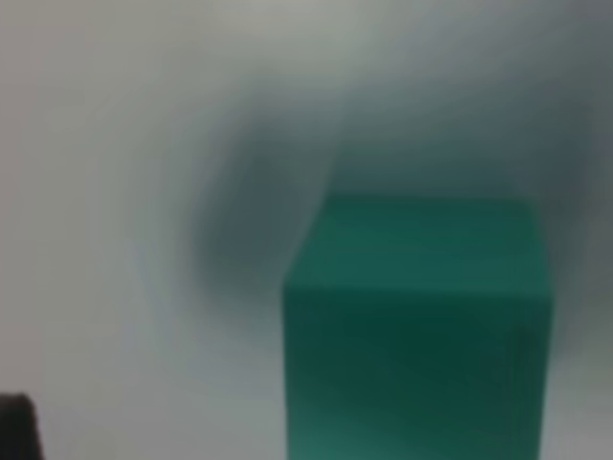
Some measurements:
The distance from the camera to point x=37, y=49 comes out to fifteen centimetres.
From the lens, point x=145, y=200 is about fifteen centimetres away.
Going straight from point x=153, y=63 to point x=539, y=188 covers seven centimetres.
The estimated depth of point x=289, y=55 from the camera is fourteen centimetres.
Seen from the camera, point x=539, y=188 lies at a depth of fourteen centimetres.
The camera depth at point x=579, y=113 is fourteen centimetres.
The z-distance from the camera to point x=153, y=63 is fourteen centimetres.
